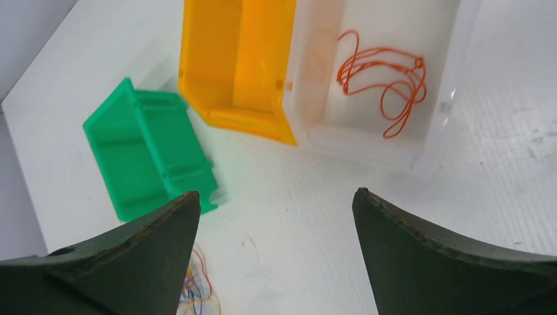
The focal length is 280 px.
Input: How far forward must the end effector still travel before its fingertips draw level with the green plastic bin seen at (165,147)?
Output: Close to 13.5 cm.
Input: What left-right shift would put the TCP in line with the yellow bin seen at (236,35)?
Output: Around 4.5 cm left.
Input: Is the gripper currently to the right of the green plastic bin seen at (165,147), so that it must move left? Yes or no?
Output: yes
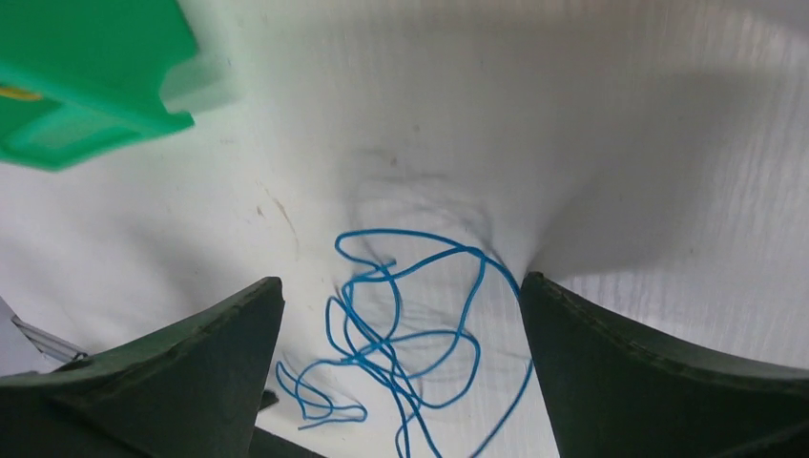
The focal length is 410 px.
Input: How far forward must the end effector still travel before its fingertips draw level with the green plastic bin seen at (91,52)?
Output: Close to 4.1 cm.
Input: What left-right shift would put the TCP in line with the green plastic bin?
Output: Around 9.4 cm left.
